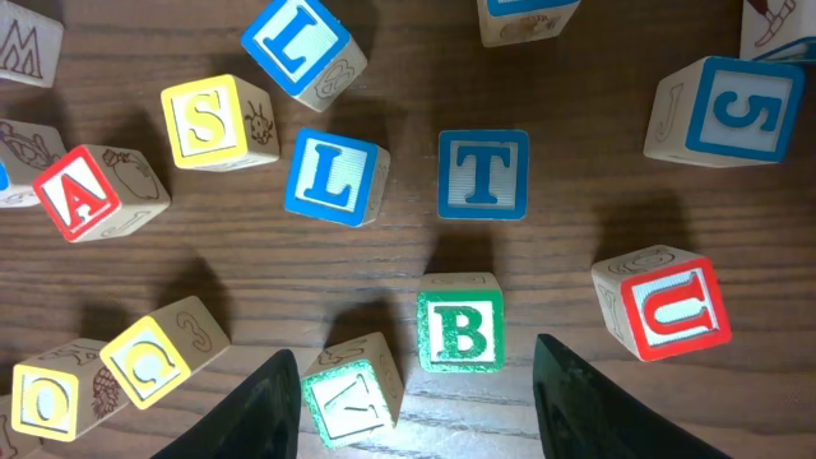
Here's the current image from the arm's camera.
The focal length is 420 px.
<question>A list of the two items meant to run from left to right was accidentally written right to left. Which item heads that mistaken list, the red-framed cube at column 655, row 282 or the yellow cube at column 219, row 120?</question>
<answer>the red-framed cube</answer>
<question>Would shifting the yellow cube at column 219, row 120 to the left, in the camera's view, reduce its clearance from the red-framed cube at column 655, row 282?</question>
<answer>no</answer>
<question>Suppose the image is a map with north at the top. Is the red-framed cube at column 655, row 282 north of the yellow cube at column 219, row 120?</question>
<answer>no</answer>
